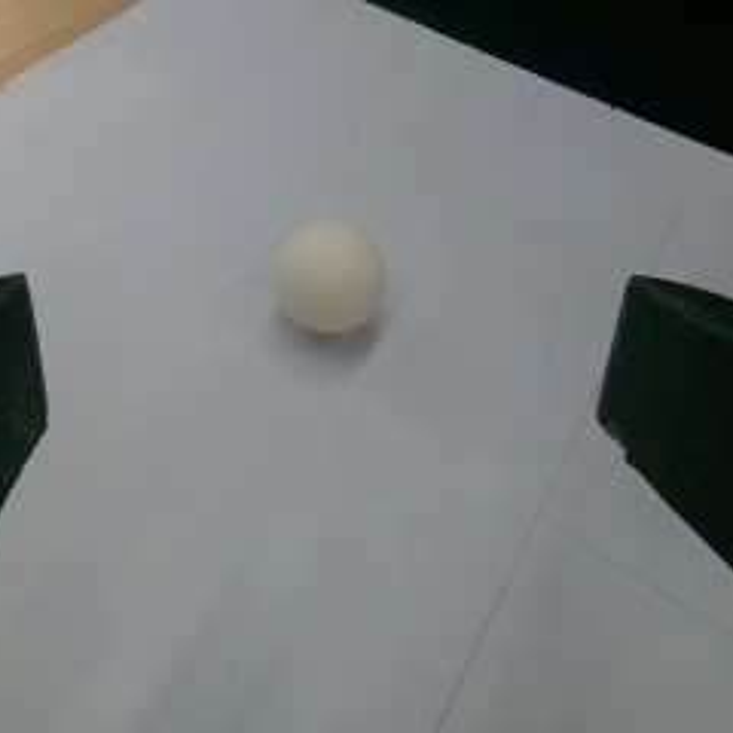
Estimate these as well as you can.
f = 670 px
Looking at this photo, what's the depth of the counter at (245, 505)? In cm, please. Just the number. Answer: 20.9
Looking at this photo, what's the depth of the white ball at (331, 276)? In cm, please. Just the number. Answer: 22.3
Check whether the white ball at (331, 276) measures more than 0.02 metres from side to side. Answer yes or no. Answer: yes
